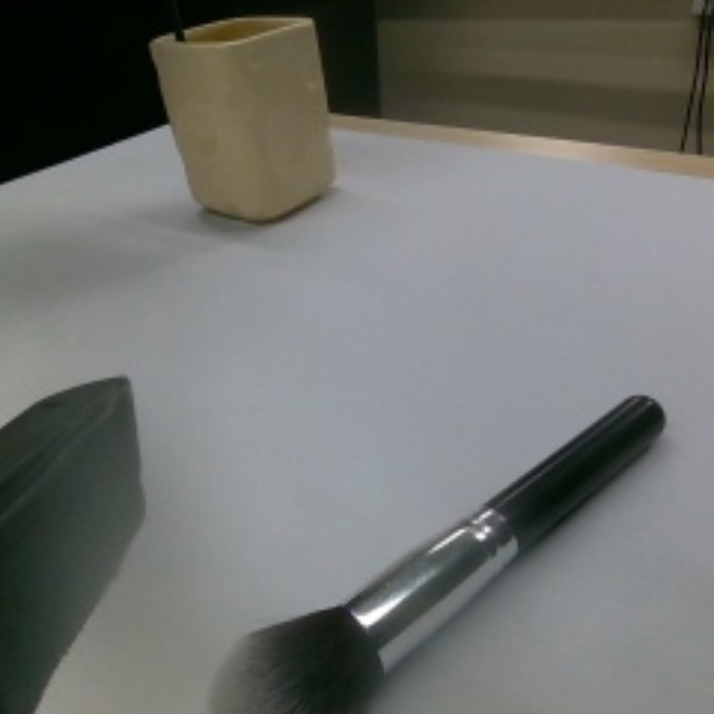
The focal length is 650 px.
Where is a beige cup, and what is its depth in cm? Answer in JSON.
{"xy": [242, 75], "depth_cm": 36.0}
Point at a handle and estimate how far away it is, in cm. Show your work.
Pixel: (578, 468)
Edge pixels: (566, 446), (598, 489)
Size in pixels = √((598 - 566)² + (489 - 446)²) = 54 px
Real size ≈ 1.6 cm
Depth = focal length · real size / size in pixels = 650 · 1.6 / 54 = 19.3 cm
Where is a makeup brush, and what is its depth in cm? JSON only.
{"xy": [307, 667], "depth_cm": 14.5}
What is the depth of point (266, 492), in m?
0.22
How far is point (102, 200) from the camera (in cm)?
48.4
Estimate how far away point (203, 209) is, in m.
0.45
